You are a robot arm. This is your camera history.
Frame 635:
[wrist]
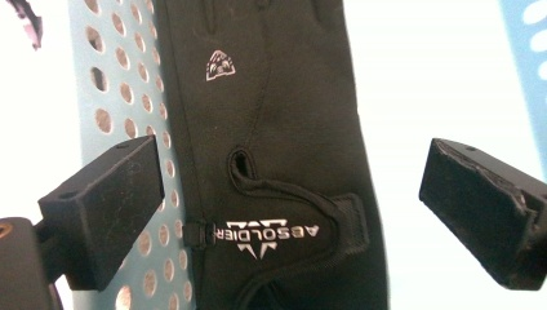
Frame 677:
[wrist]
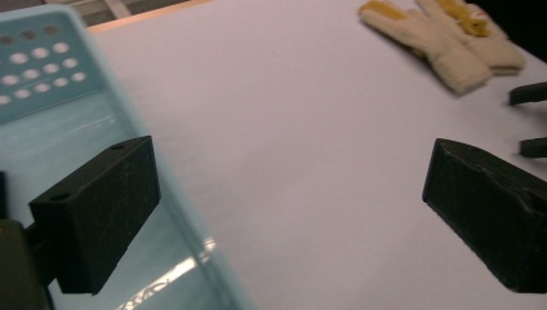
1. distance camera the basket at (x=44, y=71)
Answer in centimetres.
The camera sees the basket at (x=44, y=71) at a depth of 24.2 centimeters.
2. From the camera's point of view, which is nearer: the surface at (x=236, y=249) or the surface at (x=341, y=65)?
In the depth comparison of the surface at (x=236, y=249) and the surface at (x=341, y=65), the closer one is the surface at (x=236, y=249).
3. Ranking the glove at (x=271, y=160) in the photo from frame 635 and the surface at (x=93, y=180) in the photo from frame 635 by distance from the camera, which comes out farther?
For the glove at (x=271, y=160) in the photo from frame 635 versus the surface at (x=93, y=180) in the photo from frame 635, the deeper object is the glove at (x=271, y=160) in the photo from frame 635.
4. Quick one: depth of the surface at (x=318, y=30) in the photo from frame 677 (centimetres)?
The surface at (x=318, y=30) in the photo from frame 677 has a depth from the camera of 39.2 centimeters.
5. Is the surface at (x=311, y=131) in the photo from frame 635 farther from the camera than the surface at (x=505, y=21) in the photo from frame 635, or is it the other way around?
Comparing the surface at (x=505, y=21) in the photo from frame 635 and the surface at (x=311, y=131) in the photo from frame 635, the more distant object is the surface at (x=505, y=21) in the photo from frame 635.
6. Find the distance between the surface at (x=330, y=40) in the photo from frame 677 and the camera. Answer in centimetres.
The surface at (x=330, y=40) in the photo from frame 677 lies at roughly 38.2 centimeters from the camera.
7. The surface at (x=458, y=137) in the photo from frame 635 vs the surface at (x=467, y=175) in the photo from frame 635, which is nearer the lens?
Of the two, the surface at (x=458, y=137) in the photo from frame 635 and the surface at (x=467, y=175) in the photo from frame 635, the one nearest the camera is the surface at (x=467, y=175) in the photo from frame 635.
